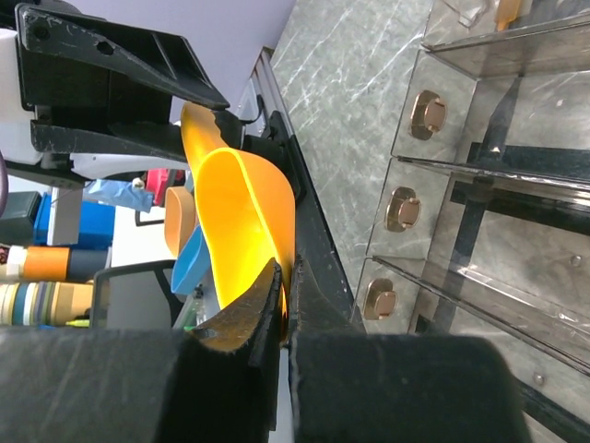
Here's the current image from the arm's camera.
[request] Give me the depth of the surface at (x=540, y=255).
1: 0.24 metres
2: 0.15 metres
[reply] 1
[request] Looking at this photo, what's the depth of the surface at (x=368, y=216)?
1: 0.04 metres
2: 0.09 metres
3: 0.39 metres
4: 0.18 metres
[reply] 3
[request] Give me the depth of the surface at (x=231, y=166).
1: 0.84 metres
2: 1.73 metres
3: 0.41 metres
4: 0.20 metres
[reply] 4
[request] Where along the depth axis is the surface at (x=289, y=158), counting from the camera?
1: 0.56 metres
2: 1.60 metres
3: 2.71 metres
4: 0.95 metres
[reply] 1
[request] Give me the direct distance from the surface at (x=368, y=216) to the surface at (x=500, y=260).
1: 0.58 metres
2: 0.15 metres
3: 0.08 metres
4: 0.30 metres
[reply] 2
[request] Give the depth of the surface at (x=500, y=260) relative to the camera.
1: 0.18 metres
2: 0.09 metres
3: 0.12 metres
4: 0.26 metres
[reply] 4
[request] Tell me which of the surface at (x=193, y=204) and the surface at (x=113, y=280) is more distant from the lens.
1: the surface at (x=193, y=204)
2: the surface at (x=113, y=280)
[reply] 2
